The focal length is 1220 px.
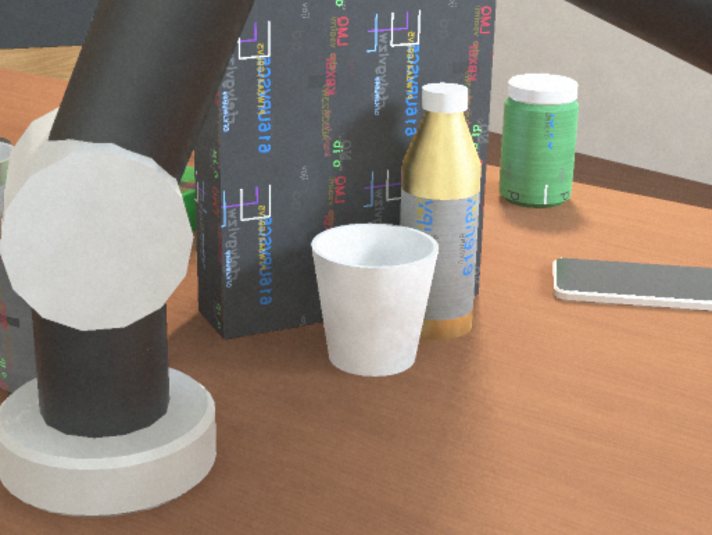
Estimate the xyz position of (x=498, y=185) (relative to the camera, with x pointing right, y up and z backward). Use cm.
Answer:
(13.7, 7.8, -116.8)

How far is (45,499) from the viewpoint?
627 millimetres

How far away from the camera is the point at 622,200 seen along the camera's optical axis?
113.2cm

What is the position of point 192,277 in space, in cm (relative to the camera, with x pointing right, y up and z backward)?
(-12.7, -0.8, -93.8)

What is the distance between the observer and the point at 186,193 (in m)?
1.01

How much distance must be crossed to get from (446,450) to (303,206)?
20.9 cm

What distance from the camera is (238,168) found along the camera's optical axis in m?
0.79

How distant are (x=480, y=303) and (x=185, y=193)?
27.6 centimetres

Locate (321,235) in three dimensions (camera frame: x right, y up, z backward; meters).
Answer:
(-0.023, 0.021, -0.799)

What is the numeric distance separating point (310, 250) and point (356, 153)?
74 mm

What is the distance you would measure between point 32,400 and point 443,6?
37.5cm

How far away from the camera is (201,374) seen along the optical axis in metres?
0.79

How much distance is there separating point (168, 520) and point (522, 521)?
184 mm

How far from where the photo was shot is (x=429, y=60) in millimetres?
828

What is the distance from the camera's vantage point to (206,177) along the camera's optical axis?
0.82 meters

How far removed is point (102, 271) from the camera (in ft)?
1.93

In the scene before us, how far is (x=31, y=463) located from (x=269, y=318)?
0.25m

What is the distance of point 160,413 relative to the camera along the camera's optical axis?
2.157 feet
